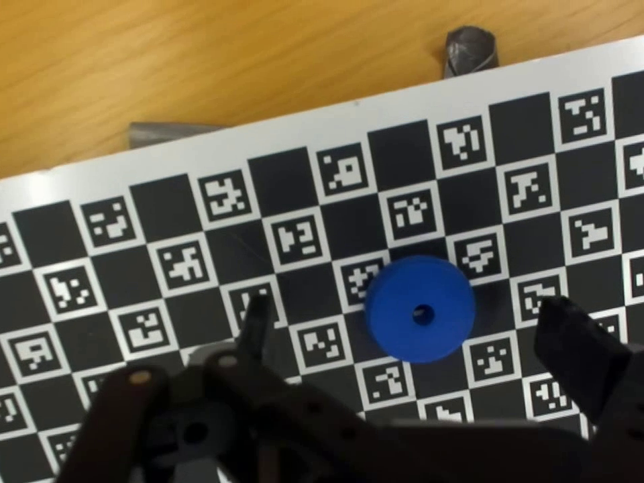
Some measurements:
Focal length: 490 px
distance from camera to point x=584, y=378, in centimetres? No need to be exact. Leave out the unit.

13

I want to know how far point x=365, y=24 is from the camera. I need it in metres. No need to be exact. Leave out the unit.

0.17

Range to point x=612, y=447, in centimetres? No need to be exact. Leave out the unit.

8

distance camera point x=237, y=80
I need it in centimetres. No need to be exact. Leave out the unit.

17

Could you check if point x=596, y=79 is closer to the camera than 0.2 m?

yes

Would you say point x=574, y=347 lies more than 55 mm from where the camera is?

yes

